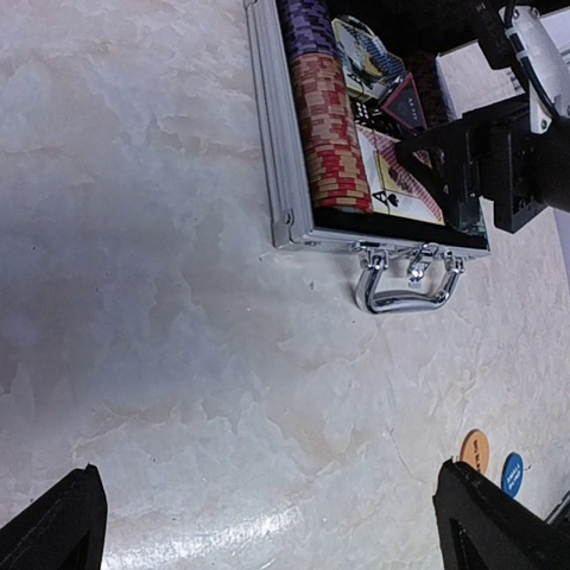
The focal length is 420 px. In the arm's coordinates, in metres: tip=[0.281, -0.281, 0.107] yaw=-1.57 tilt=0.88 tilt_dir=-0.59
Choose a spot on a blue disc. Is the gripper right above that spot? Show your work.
Blue disc: at (514, 463)
Where the gripper would land: (144, 445)
Error right in the picture ≈ 0.368 m
Error up in the picture ≈ -0.072 m
Picture right, in the arm's axes = (cos(yaw), sin(yaw)) = (cos(-1.57), sin(-1.57)) = (0.001, -1.000)
Picture up, in the arm's axes = (-sin(yaw), cos(yaw)) = (1.000, 0.001)
Move = error right · picture right + error up · picture up = 0.368 · (0.001, -1.000) + (-0.072) · (1.000, 0.001) = (-0.072, -0.368) m
New position = tip + move = (0.281, -0.281) + (-0.072, -0.368) = (0.209, -0.649) m
Length of the move = √((-0.072)² + (-0.368)²) = 0.375 m
Lined up (within 0.02 m)? 0.375 ≥ 0.02, so no
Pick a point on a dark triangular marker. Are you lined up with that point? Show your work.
Dark triangular marker: at (400, 103)
Where the gripper would land: (144, 445)
Error right in the picture ≈ 0.177 m
Error up in the picture ≈ 0.236 m
Picture right, in the arm's axes = (cos(yaw), sin(yaw)) = (cos(-1.57), sin(-1.57)) = (0.001, -1.000)
Picture up, in the arm's axes = (-sin(yaw), cos(yaw)) = (1.000, 0.001)
Move = error right · picture right + error up · picture up = 0.177 · (0.001, -1.000) + 0.236 · (1.000, 0.001) = (0.236, -0.177) m
New position = tip + move = (0.281, -0.281) + (0.236, -0.177) = (0.517, -0.458) m
Length of the move = √(0.236² + (-0.177)²) = 0.295 m
Lined up (within 0.02 m)? 0.295 ≥ 0.02, so no
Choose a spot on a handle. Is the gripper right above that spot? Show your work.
Handle: at (390, 302)
Where the gripper would land: (144, 445)
Error right in the picture ≈ 0.160 m
Error up in the picture ≈ 0.079 m
Picture right, in the arm's axes = (cos(yaw), sin(yaw)) = (cos(-1.57), sin(-1.57)) = (0.001, -1.000)
Picture up, in the arm's axes = (-sin(yaw), cos(yaw)) = (1.000, 0.001)
Move = error right · picture right + error up · picture up = 0.160 · (0.001, -1.000) + 0.079 · (1.000, 0.001) = (0.079, -0.160) m
New position = tip + move = (0.281, -0.281) + (0.079, -0.160) = (0.360, -0.441) m
Length of the move = √(0.079² + (-0.160)²) = 0.178 m
Lined up (within 0.02 m)? 0.178 ≥ 0.02, so no
